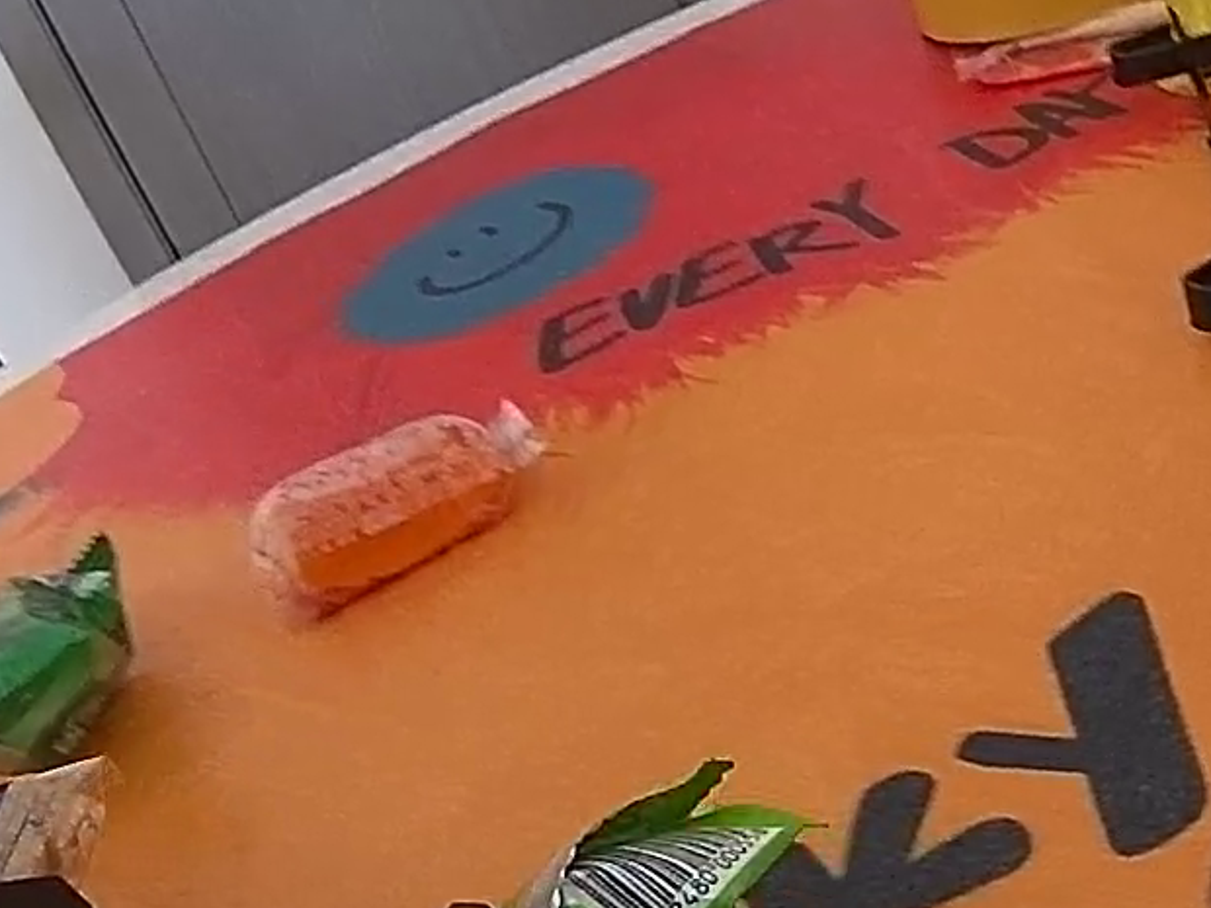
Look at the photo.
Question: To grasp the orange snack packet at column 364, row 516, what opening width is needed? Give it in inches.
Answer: 1.0 inches.

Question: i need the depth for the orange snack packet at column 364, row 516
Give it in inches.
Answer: 11.4 inches.

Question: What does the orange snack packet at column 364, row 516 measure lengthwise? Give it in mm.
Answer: 63 millimetres.

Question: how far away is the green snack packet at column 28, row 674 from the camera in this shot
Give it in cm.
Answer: 26.7 centimetres.

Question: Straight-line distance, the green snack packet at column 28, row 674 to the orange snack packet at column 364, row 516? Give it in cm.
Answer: 7.4 centimetres.

